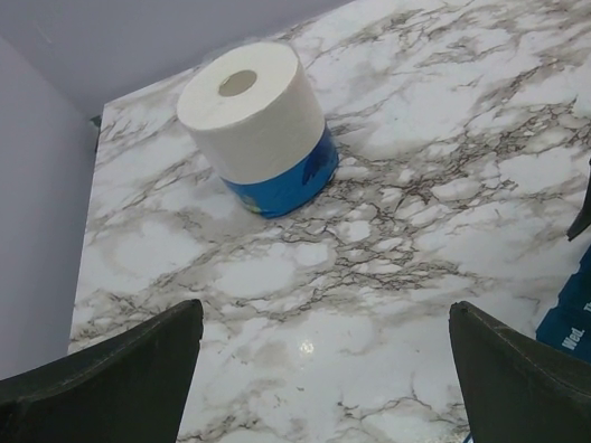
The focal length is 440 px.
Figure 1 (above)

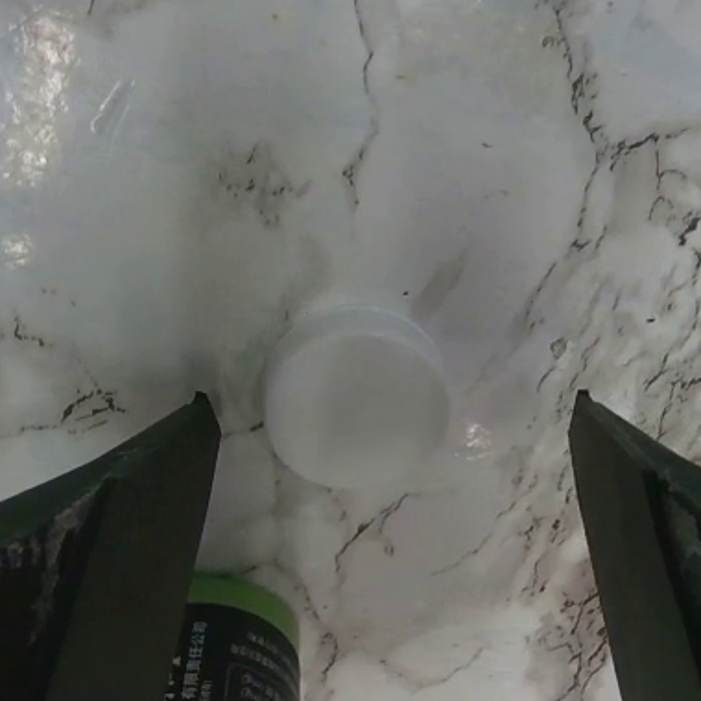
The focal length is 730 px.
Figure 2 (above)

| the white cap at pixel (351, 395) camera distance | 147 mm |
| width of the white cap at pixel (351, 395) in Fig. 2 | 37 mm |
